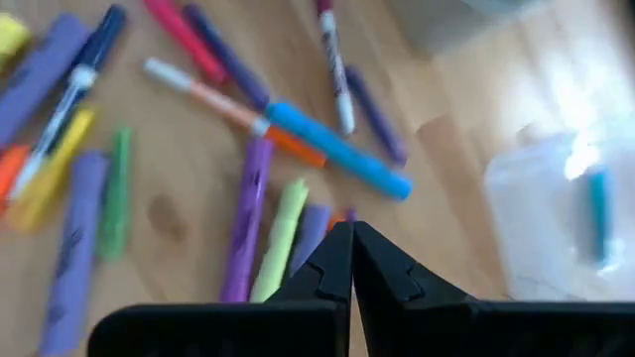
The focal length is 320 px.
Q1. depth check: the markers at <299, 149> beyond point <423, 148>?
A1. No

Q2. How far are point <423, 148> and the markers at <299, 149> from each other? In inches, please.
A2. 4.1 inches

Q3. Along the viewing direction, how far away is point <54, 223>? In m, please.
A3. 0.196 metres

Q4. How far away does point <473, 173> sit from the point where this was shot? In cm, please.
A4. 27.2 centimetres

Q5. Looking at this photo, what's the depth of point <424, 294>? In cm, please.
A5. 6.0 centimetres

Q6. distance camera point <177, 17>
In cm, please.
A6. 21.4 centimetres

